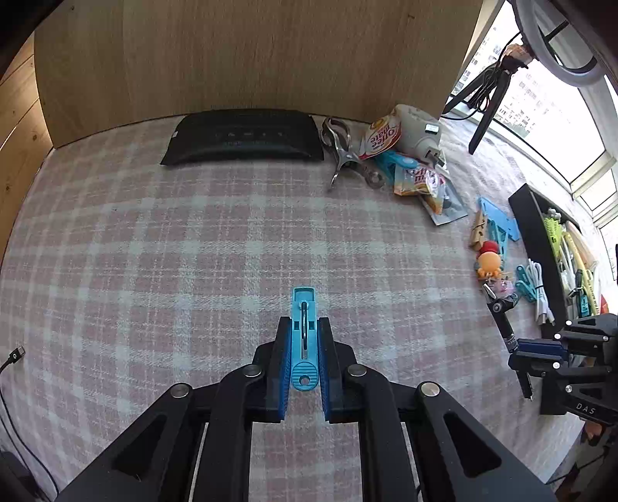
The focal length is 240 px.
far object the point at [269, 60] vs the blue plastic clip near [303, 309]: The point at [269, 60].
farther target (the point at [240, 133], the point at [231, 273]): The point at [240, 133].
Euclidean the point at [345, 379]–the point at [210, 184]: 17.5 cm.
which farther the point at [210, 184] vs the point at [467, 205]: The point at [467, 205].
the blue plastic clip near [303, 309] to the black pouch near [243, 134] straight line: 17.1 cm.
